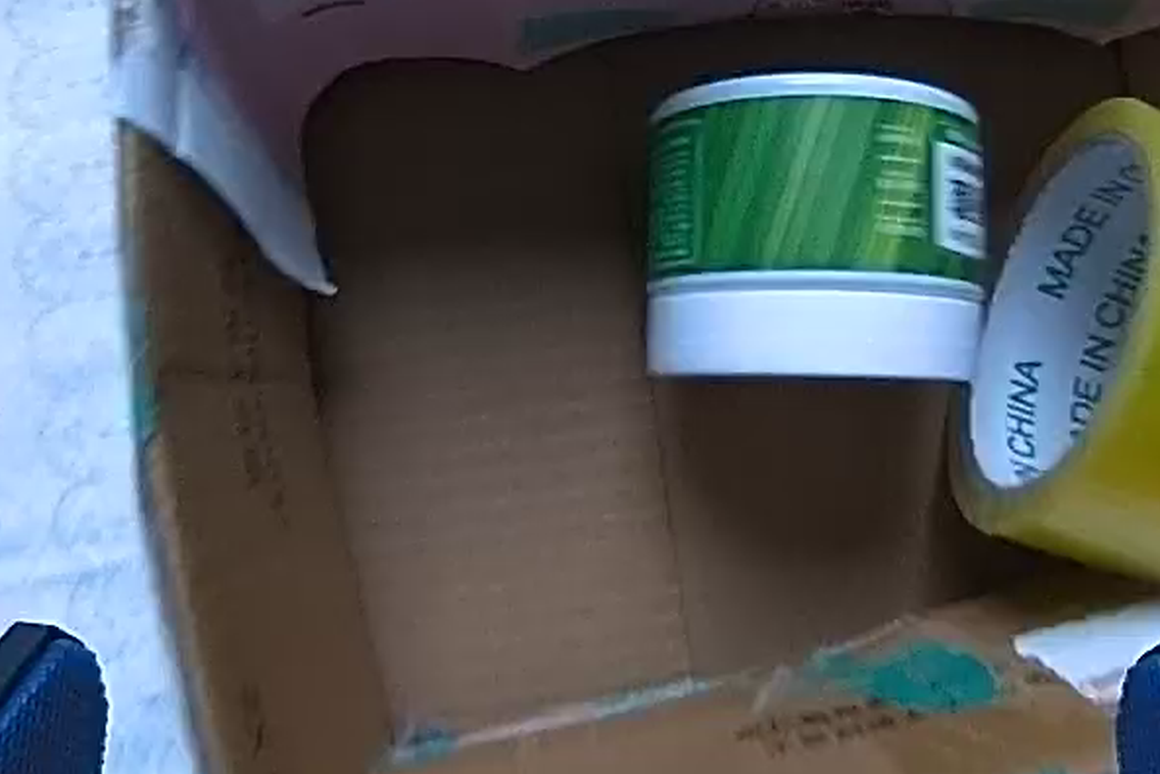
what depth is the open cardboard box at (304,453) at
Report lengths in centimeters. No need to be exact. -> It's 23 cm away.
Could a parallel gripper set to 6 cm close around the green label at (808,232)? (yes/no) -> yes
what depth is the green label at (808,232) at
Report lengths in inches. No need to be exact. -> Depth: 8 in.
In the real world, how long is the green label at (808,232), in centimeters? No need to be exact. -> I'd guess 6 cm.
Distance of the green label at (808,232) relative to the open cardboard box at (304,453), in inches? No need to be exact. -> Somewhere around 4 in.
